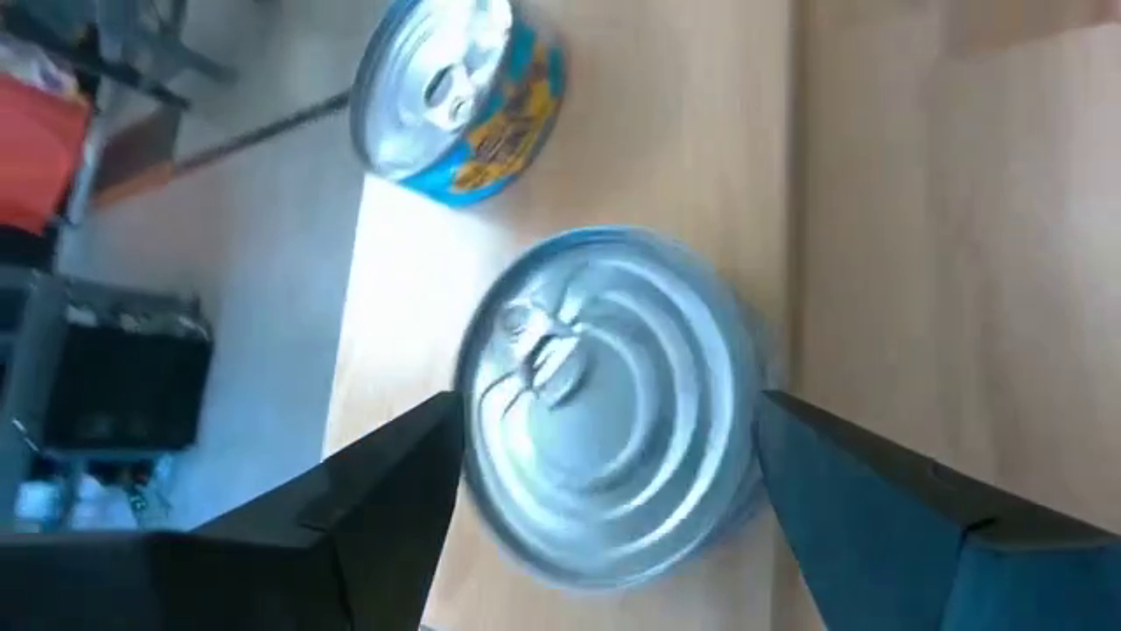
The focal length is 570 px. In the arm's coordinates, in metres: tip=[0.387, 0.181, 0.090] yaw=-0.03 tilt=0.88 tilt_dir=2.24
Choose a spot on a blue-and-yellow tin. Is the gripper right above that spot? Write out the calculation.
Blue-and-yellow tin: at (459, 79)
Going straight down, the gripper lands at: (667, 427)
Error right in the image ≈ -0.065 m
Error up in the image ≈ 0.117 m
Image right, in the arm's axes = (cos(yaw), sin(yaw)) = (cos(-0.03), sin(-0.03)) = (1.000, -0.030)
Image up, in the arm's axes = (-sin(yaw), cos(yaw)) = (0.030, 1.000)
Move = error right × image right + error up × image up = -0.065 × (1.000, -0.030) + 0.117 × (0.030, 1.000) = (-0.061, 0.119) m
Target = tip + move = (0.387, 0.181) + (-0.061, 0.119) = (0.326, 0.300) m
Length of the move = √((-0.061)² + 0.119²) = 0.134 m
Lined up (within 0.02 m)? 0.134 ≥ 0.02, so no
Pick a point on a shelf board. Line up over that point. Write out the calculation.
Shelf board: at (876, 211)
Going straight down, the gripper lands at: (667, 427)
Error right in the image ≈ 0.039 m
Error up in the image ≈ 0.069 m
Image right, in the arm's axes = (cos(yaw), sin(yaw)) = (cos(-0.03), sin(-0.03)) = (1.000, -0.030)
Image up, in the arm's axes = (-sin(yaw), cos(yaw)) = (0.030, 1.000)
Move = error right × image right + error up × image up = 0.039 × (1.000, -0.030) + 0.069 × (0.030, 1.000) = (0.041, 0.068) m
Target = tip + move = (0.387, 0.181) + (0.041, 0.068) = (0.428, 0.249) m
Length of the move = √(0.041² + 0.068²) = 0.079 m
Lined up before moving (within 0.02 m)? 0.079 ≥ 0.02, so no
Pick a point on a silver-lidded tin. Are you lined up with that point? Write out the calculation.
Silver-lidded tin: at (605, 432)
Going straight down, the gripper lands at: (667, 427)
Error right in the image ≈ -0.015 m
Error up in the image ≈ 0.000 m
Image right, in the arm's axes = (cos(yaw), sin(yaw)) = (cos(-0.03), sin(-0.03)) = (1.000, -0.030)
Image up, in the arm's axes = (-sin(yaw), cos(yaw)) = (0.030, 1.000)
Move = error right × image right + error up × image up = -0.015 × (1.000, -0.030) + 0.000 × (0.030, 1.000) = (-0.015, 0.000) m
Target = tip + move = (0.387, 0.181) + (-0.015, 0.000) = (0.372, 0.181) m
Length of the move = √((-0.015)² + 0.000²) = 0.015 m
Lined up (within 0.02 m)? 0.015 < 0.02, so yes
